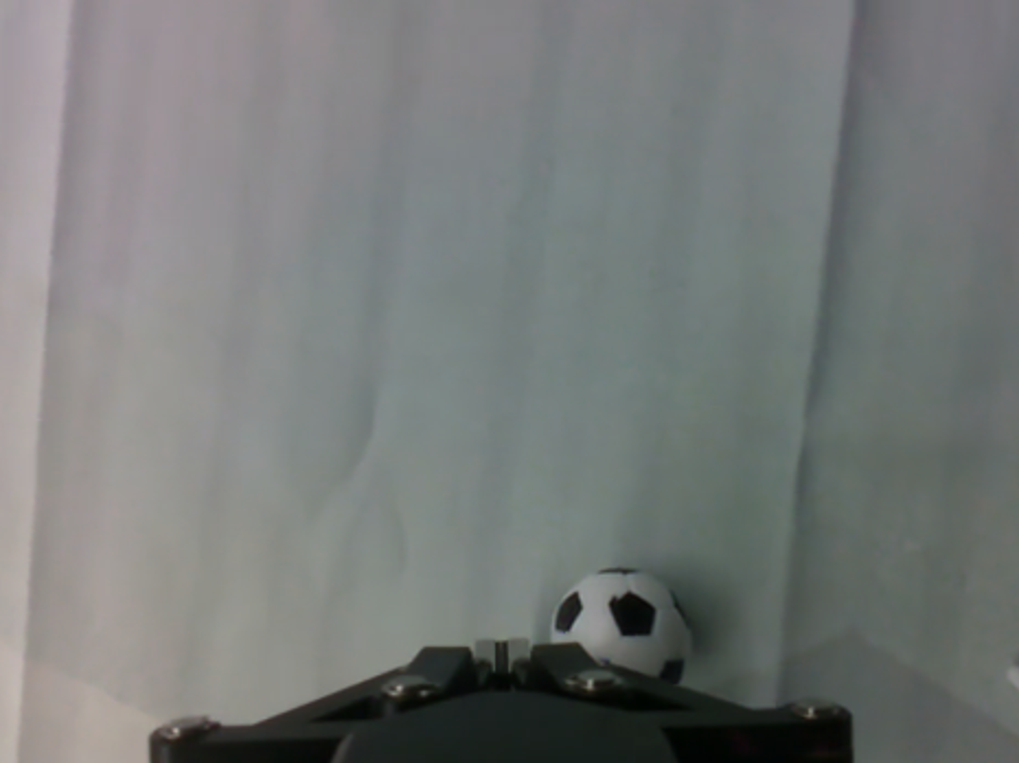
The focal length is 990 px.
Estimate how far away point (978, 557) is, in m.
0.252
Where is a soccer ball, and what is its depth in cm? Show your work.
Position in the image: (616, 615)
Edge pixels: (564, 598), (691, 640)
Size in pixels = √((691 − 564)² + (640 − 598)²) = 134 px
True size ≈ 3.2 cm
Depth = focal length × true size ÷ size in pixels = 990 × 3.2 ÷ 134 = 23.6 cm
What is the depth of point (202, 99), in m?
0.279
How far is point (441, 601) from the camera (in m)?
0.273
